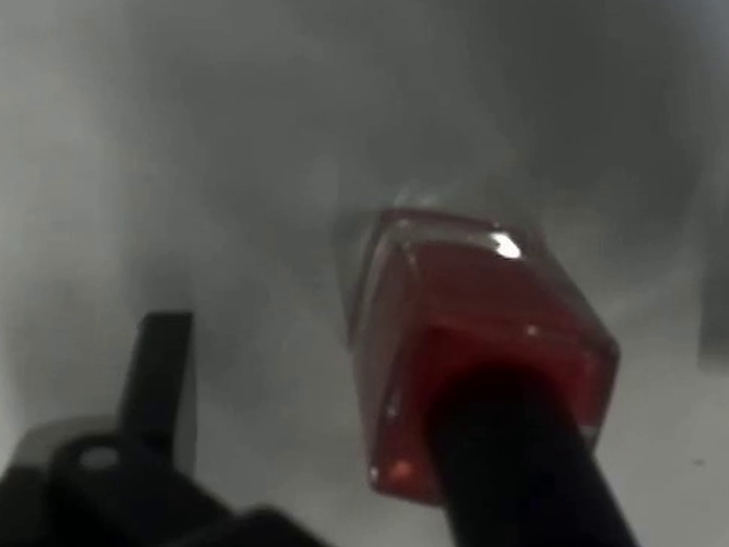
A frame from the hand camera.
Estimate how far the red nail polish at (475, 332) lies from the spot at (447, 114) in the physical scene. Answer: 0.044 meters
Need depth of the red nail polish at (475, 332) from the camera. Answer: 0.137 meters
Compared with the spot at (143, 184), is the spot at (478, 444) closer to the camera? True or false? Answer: True
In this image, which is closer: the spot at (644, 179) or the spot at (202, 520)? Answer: The spot at (202, 520)
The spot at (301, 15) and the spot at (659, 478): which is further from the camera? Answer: The spot at (659, 478)
